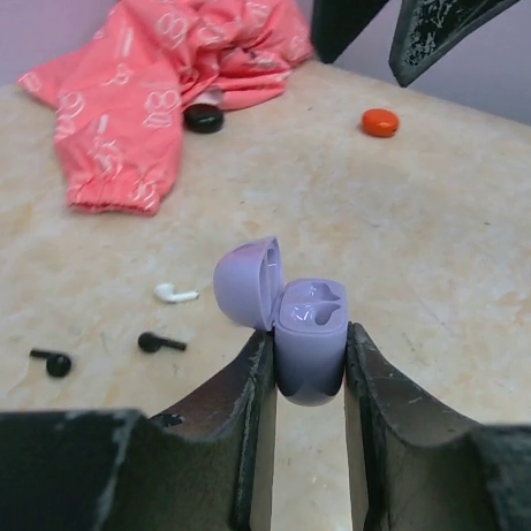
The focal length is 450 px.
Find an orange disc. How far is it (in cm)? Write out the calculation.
Location: (379, 123)
Edge pixels: (362, 122), (399, 122)
Apparent size = 399 - 362 = 37 px
Actual size ≈ 4.6 cm
Distance from the camera = focal length × actual size / apparent size = 450 × 4.6 / 37 = 55.9 cm
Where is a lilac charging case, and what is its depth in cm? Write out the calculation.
Location: (305, 310)
Edge pixels: (243, 244), (341, 379)
Apparent size = √((341 - 243)² + (379 - 244)²) = 167 px
Actual size ≈ 4.6 cm
Distance from the camera = focal length × actual size / apparent size = 450 × 4.6 / 167 = 12.4 cm
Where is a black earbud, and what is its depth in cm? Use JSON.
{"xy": [151, 342], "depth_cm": 30.7}
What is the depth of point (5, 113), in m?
0.53
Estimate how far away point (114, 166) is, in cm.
41.7
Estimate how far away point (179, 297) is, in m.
0.34
